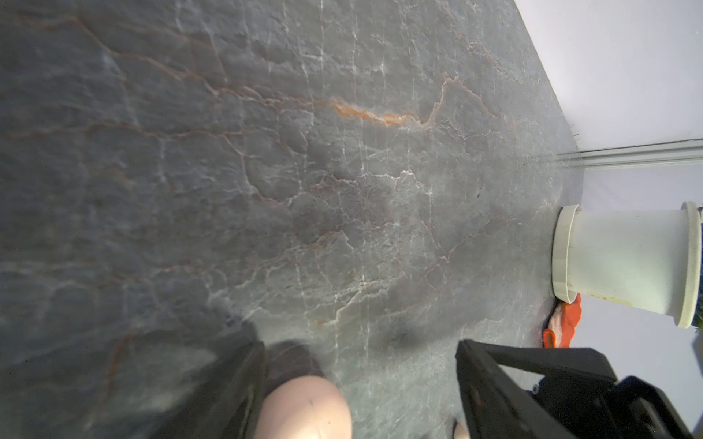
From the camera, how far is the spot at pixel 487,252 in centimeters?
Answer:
The depth is 23.8 centimeters.
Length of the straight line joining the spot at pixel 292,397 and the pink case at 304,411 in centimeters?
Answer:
They're about 0.6 centimeters apart.
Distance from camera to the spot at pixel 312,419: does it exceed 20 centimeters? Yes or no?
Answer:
no
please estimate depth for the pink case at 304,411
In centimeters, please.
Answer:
The pink case at 304,411 sits about 9.0 centimeters away.
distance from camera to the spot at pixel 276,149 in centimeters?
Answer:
10.0 centimeters or so.
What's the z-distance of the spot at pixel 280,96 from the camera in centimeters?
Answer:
Somewhere near 9.9 centimeters.
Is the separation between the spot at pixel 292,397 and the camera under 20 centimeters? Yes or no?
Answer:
yes
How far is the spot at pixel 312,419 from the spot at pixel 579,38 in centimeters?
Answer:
Roughly 46.3 centimeters.
